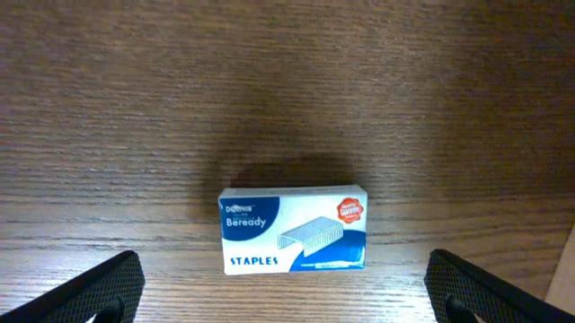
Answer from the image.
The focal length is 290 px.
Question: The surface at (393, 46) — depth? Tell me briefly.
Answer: Roughly 10.8 centimetres.

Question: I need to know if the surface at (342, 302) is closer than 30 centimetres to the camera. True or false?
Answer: True

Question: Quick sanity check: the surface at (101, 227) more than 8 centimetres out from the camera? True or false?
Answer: True

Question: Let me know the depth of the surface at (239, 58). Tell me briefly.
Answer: About 10.7 centimetres from the camera.

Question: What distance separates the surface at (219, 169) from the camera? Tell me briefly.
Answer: About 11.4 centimetres.

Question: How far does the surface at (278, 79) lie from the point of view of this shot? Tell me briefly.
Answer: Approximately 10.9 centimetres.

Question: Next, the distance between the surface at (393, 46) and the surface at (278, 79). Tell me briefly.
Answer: Close to 4.5 centimetres.

